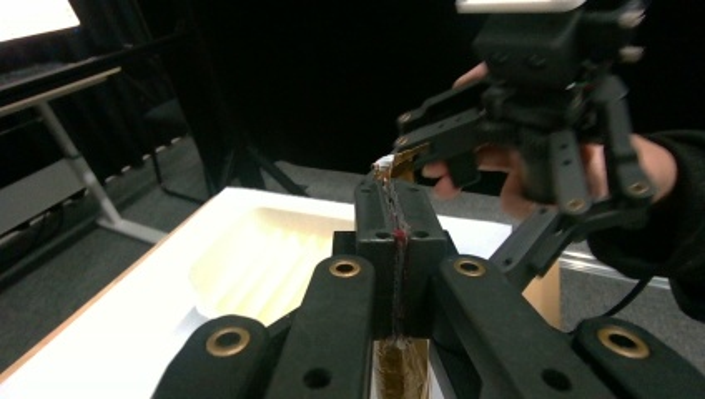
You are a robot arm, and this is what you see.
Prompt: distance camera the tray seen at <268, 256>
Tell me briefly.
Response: Its depth is about 16.6 inches.

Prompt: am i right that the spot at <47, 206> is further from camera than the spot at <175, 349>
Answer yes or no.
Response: Yes.

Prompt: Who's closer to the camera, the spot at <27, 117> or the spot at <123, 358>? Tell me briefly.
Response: The spot at <123, 358>, it seems.

